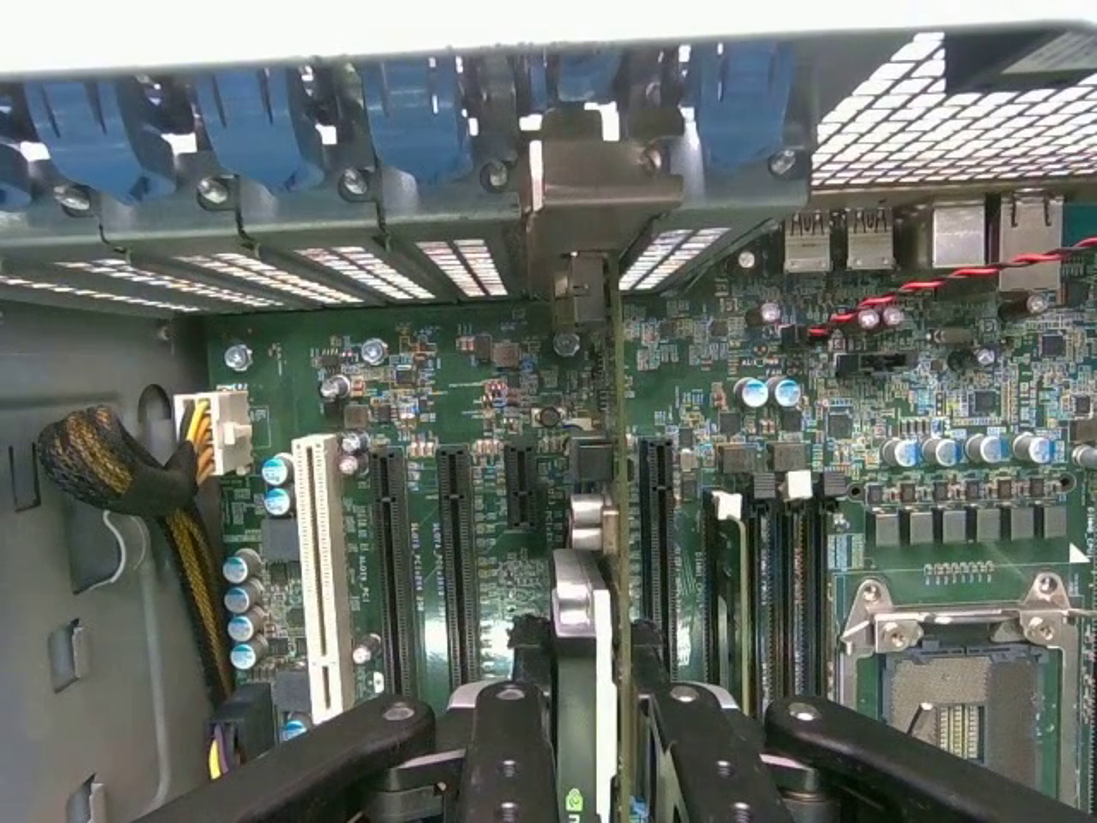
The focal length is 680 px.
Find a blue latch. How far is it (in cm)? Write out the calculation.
Pixel: (413, 112)
Edge pixels: (372, 127), (460, 112)
Size in pixels = √((460 - 372)² + (127 - 112)²) = 89 px
Actual size ≈ 1.1 cm
Distance from the camera = focal length · actual size / size in pixels = 680 · 1.1 / 89 = 8.4 cm
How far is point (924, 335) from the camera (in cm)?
20.7
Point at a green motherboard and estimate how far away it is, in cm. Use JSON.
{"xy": [431, 395], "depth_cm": 20.7}
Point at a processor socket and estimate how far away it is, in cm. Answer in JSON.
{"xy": [960, 671], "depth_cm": 21.2}
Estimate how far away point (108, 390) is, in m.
0.171
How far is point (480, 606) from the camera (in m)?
0.211
